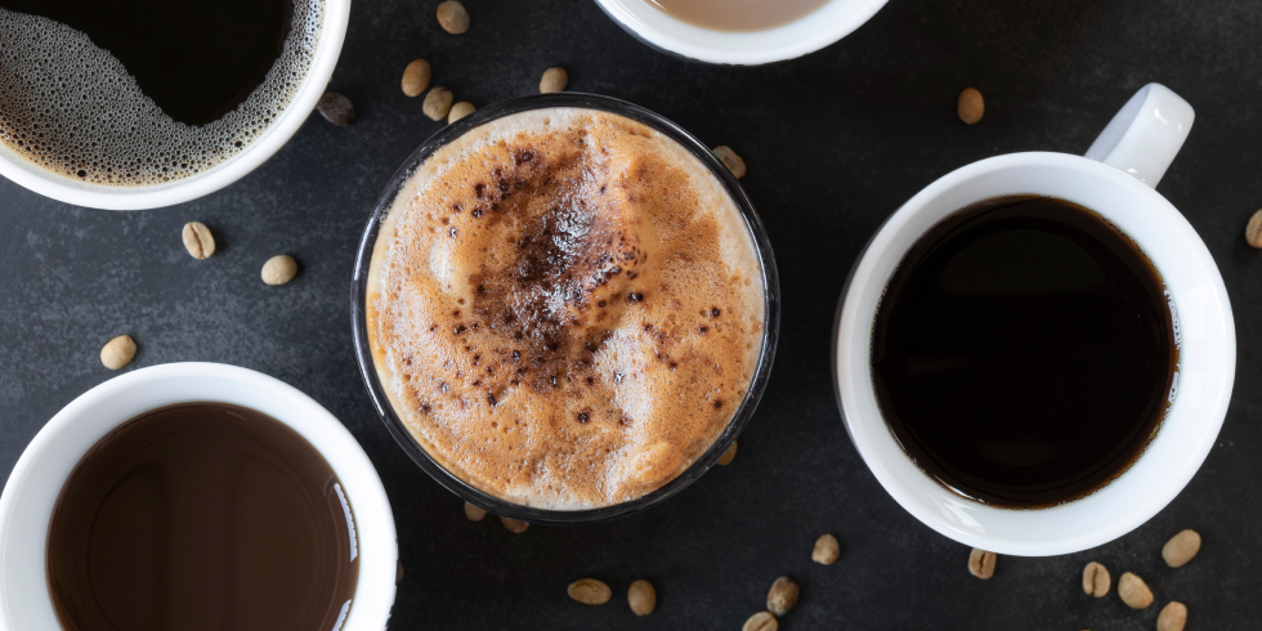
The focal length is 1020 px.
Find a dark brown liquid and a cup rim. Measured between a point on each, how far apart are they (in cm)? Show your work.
Dark brown liquid: at (1024, 352), depth ≈ 23.1 cm
Cup rim: at (397, 421), depth ≈ 21.9 cm
Offset across the image ≈ 14.1 cm
Depth offset = 23.1 − 21.9 = 1.2 cm
Straight-line distance = √(offset across the image² + depth offset²) = √(14.1² + 1.2²) = 14.2 cm
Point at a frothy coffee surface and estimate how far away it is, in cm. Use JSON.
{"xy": [563, 309], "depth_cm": 20.8}
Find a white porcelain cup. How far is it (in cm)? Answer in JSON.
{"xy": [1181, 273], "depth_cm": 21.5}
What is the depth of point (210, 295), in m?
0.249
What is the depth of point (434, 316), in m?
0.208
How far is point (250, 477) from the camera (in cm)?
23.3
